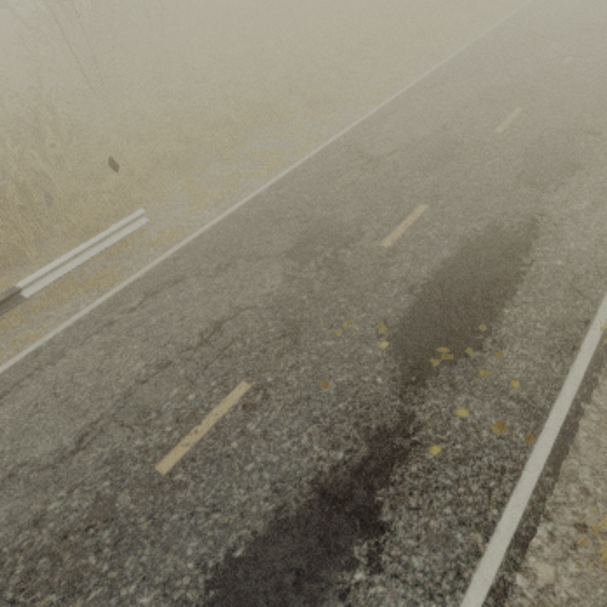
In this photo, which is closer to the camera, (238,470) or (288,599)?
(288,599)

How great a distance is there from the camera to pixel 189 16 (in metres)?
25.9

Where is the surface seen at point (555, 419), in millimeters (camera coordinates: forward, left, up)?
(6351, -3004, -1378)

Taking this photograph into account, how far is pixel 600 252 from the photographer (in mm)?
8596

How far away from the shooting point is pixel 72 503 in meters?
6.49

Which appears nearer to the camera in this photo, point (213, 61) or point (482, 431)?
point (482, 431)

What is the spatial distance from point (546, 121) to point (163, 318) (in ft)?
31.6

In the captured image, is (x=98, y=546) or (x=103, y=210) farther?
(x=103, y=210)

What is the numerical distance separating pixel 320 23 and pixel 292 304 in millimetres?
18078

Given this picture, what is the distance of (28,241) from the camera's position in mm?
11347

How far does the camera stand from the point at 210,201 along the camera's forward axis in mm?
12328

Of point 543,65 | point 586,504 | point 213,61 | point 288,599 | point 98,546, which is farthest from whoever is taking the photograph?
point 213,61

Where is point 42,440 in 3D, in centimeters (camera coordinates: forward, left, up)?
(734, 322, -172)

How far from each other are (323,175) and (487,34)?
36.3 feet

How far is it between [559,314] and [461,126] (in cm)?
679

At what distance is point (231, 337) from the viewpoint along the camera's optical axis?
8.27 metres

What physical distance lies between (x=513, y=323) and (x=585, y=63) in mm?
11322

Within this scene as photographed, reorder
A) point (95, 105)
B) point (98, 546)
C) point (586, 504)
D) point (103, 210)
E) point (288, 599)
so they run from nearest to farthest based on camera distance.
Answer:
point (288, 599)
point (586, 504)
point (98, 546)
point (103, 210)
point (95, 105)

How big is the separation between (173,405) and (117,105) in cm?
1279

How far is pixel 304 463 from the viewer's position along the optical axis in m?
6.37

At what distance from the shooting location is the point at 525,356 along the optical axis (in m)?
7.13

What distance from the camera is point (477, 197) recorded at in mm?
10265

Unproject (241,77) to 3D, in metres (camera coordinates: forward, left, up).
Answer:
(18.41, 1.92, 7.31)
